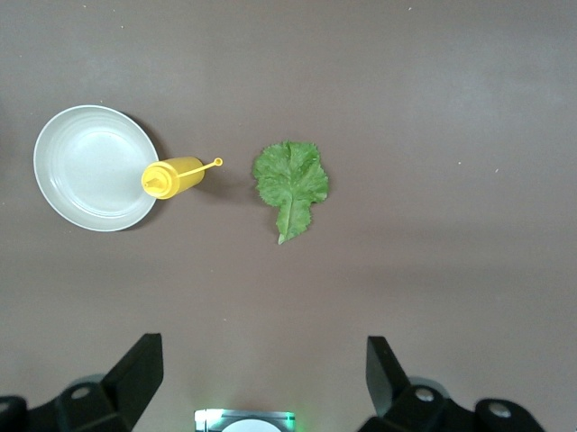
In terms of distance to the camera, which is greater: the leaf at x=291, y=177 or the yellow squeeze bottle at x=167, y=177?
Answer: leaf
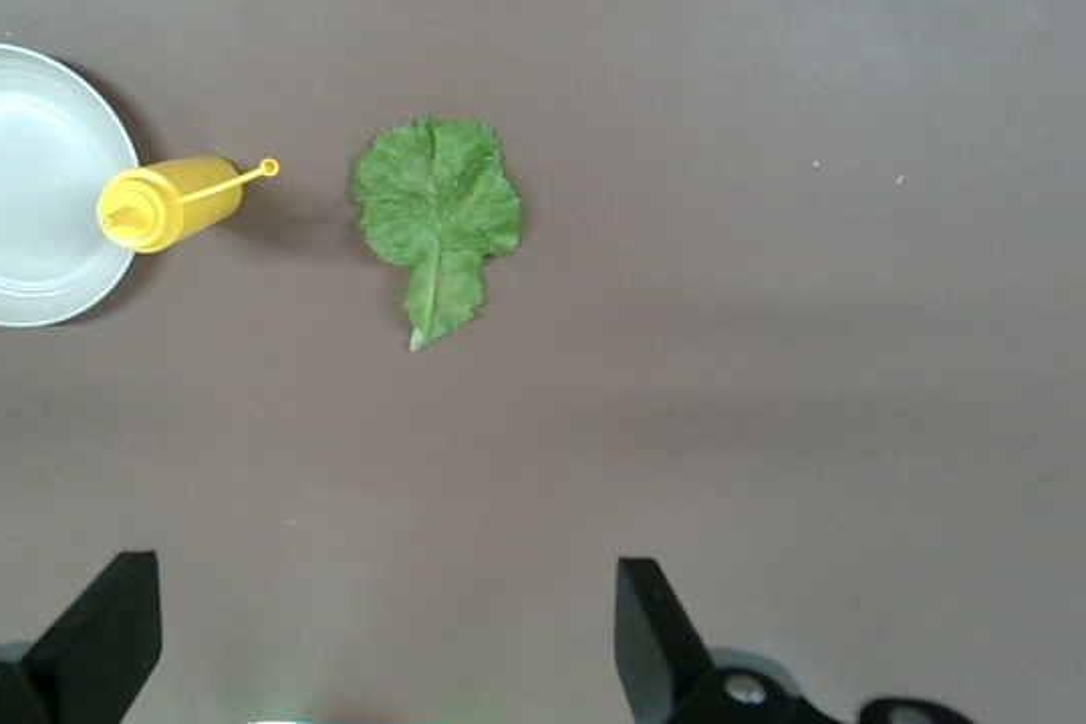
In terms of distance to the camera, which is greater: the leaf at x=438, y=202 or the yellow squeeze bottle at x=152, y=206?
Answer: leaf
